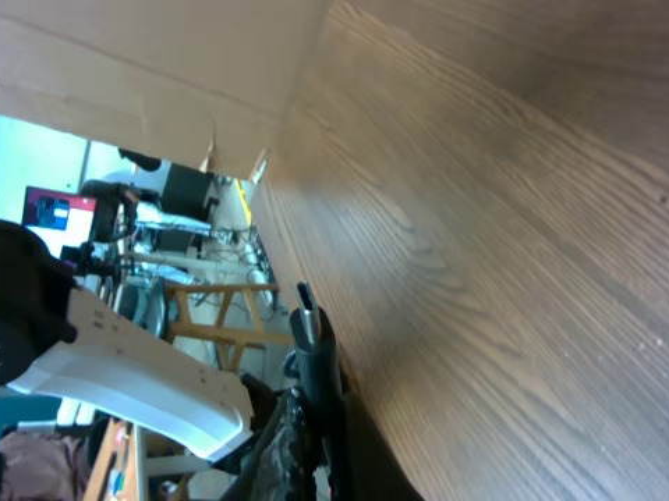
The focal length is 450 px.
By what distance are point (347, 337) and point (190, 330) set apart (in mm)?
1702

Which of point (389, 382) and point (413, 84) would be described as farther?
point (413, 84)

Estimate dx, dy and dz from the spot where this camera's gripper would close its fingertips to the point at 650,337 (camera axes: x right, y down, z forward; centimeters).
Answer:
(19.9, 2.1, 18.7)

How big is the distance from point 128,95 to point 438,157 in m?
0.537

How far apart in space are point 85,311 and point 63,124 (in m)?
0.553

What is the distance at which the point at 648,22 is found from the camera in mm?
312

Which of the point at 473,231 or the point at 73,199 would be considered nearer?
the point at 473,231

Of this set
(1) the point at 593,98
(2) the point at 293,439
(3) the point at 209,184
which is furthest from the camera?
(3) the point at 209,184

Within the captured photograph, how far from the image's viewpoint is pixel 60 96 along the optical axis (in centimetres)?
70.0

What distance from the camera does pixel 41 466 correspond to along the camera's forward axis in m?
2.076

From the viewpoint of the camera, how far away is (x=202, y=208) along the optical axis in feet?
12.656

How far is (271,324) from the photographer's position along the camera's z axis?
93.94 inches

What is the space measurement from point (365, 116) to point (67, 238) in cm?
249.3

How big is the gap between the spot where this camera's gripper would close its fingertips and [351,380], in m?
0.464

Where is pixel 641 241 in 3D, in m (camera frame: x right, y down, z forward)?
(0.202, -0.006, 0.295)

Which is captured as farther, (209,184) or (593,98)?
(209,184)

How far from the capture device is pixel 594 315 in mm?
314

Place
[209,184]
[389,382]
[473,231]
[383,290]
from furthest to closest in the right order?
[209,184] → [383,290] → [389,382] → [473,231]

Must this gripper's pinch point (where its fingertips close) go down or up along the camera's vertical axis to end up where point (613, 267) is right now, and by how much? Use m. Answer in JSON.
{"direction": "up", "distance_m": 0.022}

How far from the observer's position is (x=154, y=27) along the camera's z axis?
68.6 centimetres

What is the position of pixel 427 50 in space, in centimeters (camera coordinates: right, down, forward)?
(10.7, -23.1, 51.8)

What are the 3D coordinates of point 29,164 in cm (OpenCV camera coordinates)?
(-232.0, -65.3, 342.1)

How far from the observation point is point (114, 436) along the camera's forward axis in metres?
1.800

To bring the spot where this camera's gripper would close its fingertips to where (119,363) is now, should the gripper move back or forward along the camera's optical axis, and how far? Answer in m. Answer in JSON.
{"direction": "forward", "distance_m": 0.218}

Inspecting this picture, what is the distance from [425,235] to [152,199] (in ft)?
11.763

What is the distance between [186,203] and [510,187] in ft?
12.046

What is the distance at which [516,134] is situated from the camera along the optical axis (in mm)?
394
